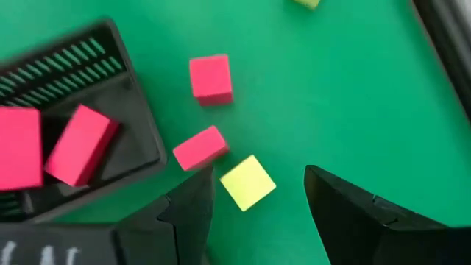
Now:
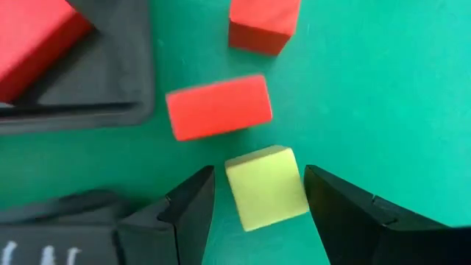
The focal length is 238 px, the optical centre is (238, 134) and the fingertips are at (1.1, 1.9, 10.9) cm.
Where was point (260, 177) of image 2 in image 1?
[241, 177]
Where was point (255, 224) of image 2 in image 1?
[247, 205]
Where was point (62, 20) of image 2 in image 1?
[104, 129]
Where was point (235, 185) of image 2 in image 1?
[226, 187]
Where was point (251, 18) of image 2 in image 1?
[206, 91]
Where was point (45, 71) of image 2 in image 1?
[101, 158]
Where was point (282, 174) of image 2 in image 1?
[253, 170]
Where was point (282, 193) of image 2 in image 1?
[257, 181]
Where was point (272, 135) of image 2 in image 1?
[244, 150]
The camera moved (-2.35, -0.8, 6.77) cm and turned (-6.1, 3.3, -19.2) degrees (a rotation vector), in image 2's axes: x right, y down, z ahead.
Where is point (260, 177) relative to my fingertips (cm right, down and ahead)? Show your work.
In image 1: (241, 177)
Lens distortion: small
Corrected for the turn = (241, 177) rotated by (6.1, -3.3, 19.2) degrees = (218, 148)
Shift in x = 218 - 260 = -42 px
Pixels from centre = 218 - 238 = -20 px
Depth = (focal length * move right - pixels from centre * move ahead) / shift = (238 * (-2.35) - (-20) * 6.77) / (-42) = (-559.3 - (-135.4)) / (-42) = -423.9 / (-42) = 10.1 cm
Right of the camera = (x - centre x) * depth / focal length = (260 - 238) * 10.1 / 238 = 0.9 cm
Down from the camera = (y - centre y) * depth / focal length = (177 - 134) * 10.1 / 238 = 1.8 cm
From the fingertips = (right, down, depth) - fingertips = (0.9, 1.8, 10.1) - (1.1, 1.9, 10.9) = (-0.2, -0.1, -0.8) cm
Between the fingers? yes
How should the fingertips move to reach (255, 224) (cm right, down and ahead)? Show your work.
In image 1: (247, 205)
Lens distortion: small
Corrected for the turn = (247, 205) rotated by (6.1, -3.3, 19.2) degrees = (214, 176)
Shift in y = 176 - 224 = -48 px
Pixels from centre = 176 - 134 = 42 px
Depth = (focal length * move down - pixels from centre * move ahead) / shift = (238 * (-0.8) - 42 * 6.77) / (-48) = (-190.4 - 284.34) / (-48) = -474.74 / (-48) = 9.9 cm
Right of the camera = (x - centre x) * depth / focal length = (255 - 238) * 9.9 / 238 = 0.7 cm
Down from the camera = (y - centre y) * depth / focal length = (224 - 134) * 9.9 / 238 = 3.7 cm
From the fingertips = (right, down, depth) - fingertips = (0.7, 3.7, 9.9) - (1.1, 1.9, 10.9) = (-0.4, 1.8, -1.0) cm
Between the fingers? maybe
